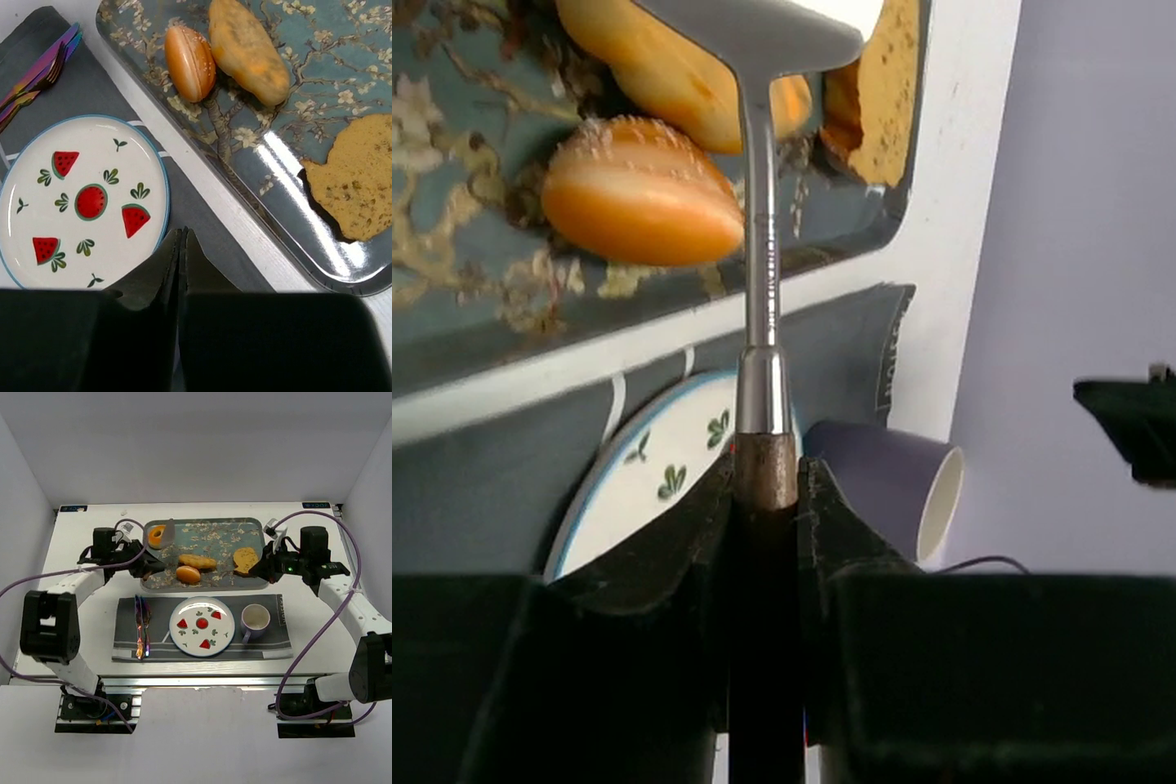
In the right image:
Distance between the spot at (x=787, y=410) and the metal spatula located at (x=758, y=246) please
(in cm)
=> 3.0 centimeters
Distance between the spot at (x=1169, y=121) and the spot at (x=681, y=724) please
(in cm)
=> 78.7 centimeters
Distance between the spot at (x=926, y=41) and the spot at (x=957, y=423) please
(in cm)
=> 53.8 centimeters
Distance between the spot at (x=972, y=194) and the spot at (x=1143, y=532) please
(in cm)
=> 48.3 centimeters
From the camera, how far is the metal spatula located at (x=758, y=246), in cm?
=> 11.7 centimeters
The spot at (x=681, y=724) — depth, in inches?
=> 2.7 inches
